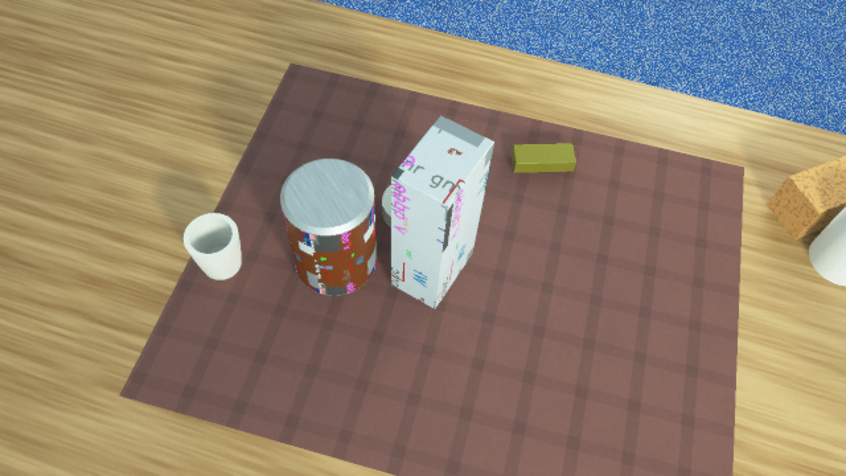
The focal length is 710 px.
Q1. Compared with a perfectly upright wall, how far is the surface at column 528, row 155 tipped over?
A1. about 90°

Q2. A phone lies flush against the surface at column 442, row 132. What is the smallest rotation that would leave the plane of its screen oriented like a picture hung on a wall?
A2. about 90°

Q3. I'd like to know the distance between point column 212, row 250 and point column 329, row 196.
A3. about 15 centimeters

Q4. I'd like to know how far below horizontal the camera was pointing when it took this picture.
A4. about 58°

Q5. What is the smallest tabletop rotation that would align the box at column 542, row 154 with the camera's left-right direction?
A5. about 3°

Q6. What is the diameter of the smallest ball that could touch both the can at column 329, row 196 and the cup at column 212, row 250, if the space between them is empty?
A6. about 4 centimeters

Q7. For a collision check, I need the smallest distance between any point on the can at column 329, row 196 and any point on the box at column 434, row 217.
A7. about 2 centimeters

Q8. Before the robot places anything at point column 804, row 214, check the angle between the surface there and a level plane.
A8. about 90°

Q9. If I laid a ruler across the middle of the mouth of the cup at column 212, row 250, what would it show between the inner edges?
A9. about 4 centimeters

